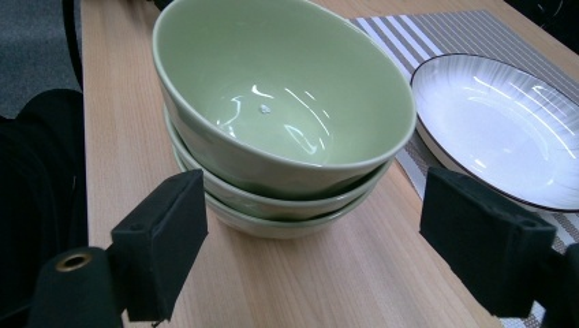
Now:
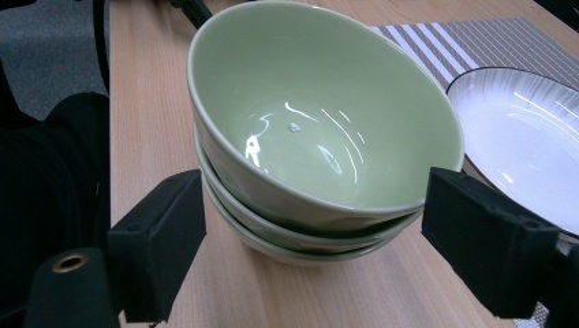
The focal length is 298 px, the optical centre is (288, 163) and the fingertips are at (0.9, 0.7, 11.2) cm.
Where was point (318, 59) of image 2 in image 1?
[285, 42]
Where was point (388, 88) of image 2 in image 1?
[350, 67]
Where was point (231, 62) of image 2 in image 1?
[199, 44]
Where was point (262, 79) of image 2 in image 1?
[232, 63]
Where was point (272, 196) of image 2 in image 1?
[247, 163]
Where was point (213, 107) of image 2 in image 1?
[183, 87]
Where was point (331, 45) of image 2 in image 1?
[296, 29]
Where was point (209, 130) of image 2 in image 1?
[182, 108]
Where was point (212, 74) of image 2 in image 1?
[179, 57]
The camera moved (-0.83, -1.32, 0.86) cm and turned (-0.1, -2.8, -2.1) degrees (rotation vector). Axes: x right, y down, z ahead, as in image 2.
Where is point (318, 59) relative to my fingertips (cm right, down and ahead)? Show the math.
Match in image 1: (285, 42)
Lens distortion: small
Corrected for the turn = (285, 42) rotated by (0.1, 2.8, 2.1) degrees = (304, 42)
Disparity in y = 42 - 59 = -17 px
Pixels from centre = 42 - 163 = -121 px
Depth = (focal length * move down - pixels from centre * move ahead) / disparity = (298 * (-1.32) - (-121) * 0.86) / (-17) = (-393.36 - (-104.06)) / (-17) = -289.3 / (-17) = 17.0 cm
Right of the camera = (x - centre x) * depth / focal length = (318 - 288) * 17.0 / 298 = 1.7 cm
Down from the camera = (y - centre y) * depth / focal length = (59 - 163) * 17.0 / 298 = -5.9 cm
From the fingertips = (right, down, depth) - fingertips = (1.7, -5.9, 17.0) - (0.9, 0.7, 11.2) = (0.8, -6.6, 5.8) cm
Between the fingers? no
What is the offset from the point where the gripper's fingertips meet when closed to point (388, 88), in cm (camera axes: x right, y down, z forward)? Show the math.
Match in image 1: (350, 67)
Lens distortion: small
Corrected for the turn = (350, 67) rotated by (0.1, 2.8, 2.1) degrees = (369, 68)
Disparity in y = 68 - 88 = -20 px
Pixels from centre = 68 - 163 = -95 px
Depth = (focal length * move down - pixels from centre * move ahead) / disparity = (298 * (-1.32) - (-95) * 0.86) / (-20) = (-393.36 - (-81.7)) / (-20) = -311.66 / (-20) = 15.6 cm
Right of the camera = (x - centre x) * depth / focal length = (388 - 288) * 15.6 / 298 = 5.2 cm
Down from the camera = (y - centre y) * depth / focal length = (88 - 163) * 15.6 / 298 = -3.9 cm
From the fingertips = (right, down, depth) - fingertips = (5.2, -3.9, 15.6) - (0.9, 0.7, 11.2) = (4.3, -4.6, 4.4) cm
Between the fingers? no
